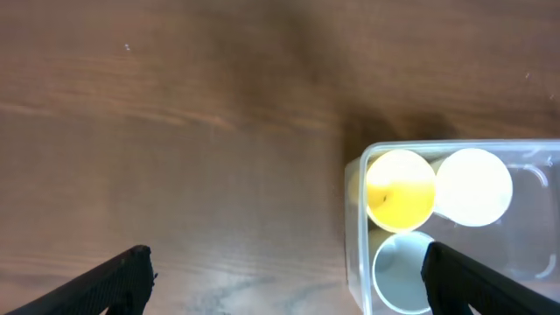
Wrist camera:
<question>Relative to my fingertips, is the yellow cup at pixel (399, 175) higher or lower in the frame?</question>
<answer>The yellow cup at pixel (399, 175) is higher in the frame.</answer>
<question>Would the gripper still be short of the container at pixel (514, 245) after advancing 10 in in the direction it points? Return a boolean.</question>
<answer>False</answer>
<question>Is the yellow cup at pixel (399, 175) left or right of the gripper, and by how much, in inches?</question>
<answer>5.3 in right, approximately.</answer>
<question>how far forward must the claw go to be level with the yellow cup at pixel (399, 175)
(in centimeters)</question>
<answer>About 21.6 cm, forward only.</answer>
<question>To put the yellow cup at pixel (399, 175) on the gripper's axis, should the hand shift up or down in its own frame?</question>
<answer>Move down.</answer>
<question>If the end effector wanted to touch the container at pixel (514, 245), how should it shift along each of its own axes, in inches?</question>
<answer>It's 12.0 in right, 7.7 in down and 8.4 in forward in the gripper's frame.</answer>
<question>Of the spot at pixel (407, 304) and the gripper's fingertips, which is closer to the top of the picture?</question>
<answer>The gripper's fingertips are nearer the top of the picture than the spot at pixel (407, 304).</answer>
